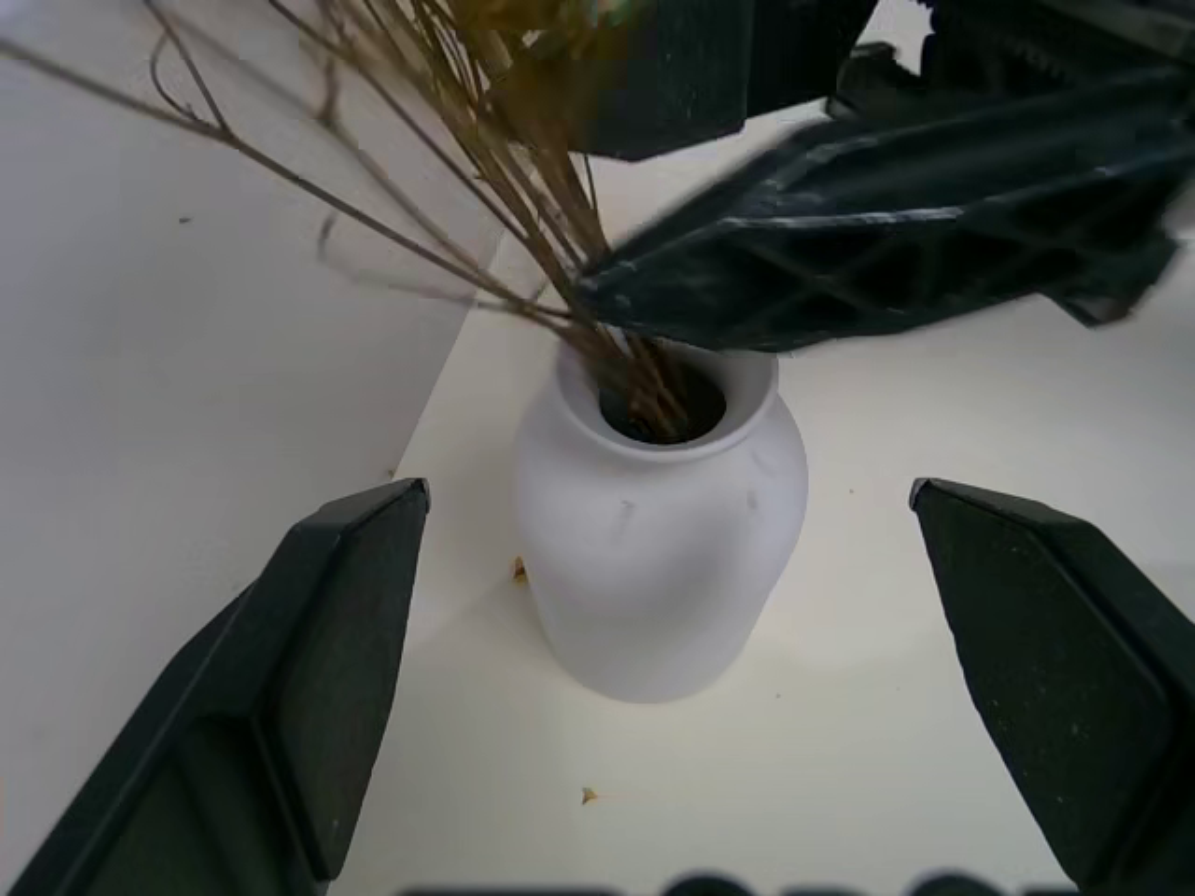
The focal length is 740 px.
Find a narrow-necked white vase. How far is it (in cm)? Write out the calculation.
Pixel: (658, 546)
Endpoints: (518, 525), (800, 525)
Size in the image = 800 - 518 = 282 px
Real size ~ 6.3 cm
Depth = focal length * real size / size in the image = 740 * 6.3 / 282 = 16.5 cm
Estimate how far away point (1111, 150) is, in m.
0.074
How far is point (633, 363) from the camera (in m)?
0.145
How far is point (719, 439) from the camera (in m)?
0.140
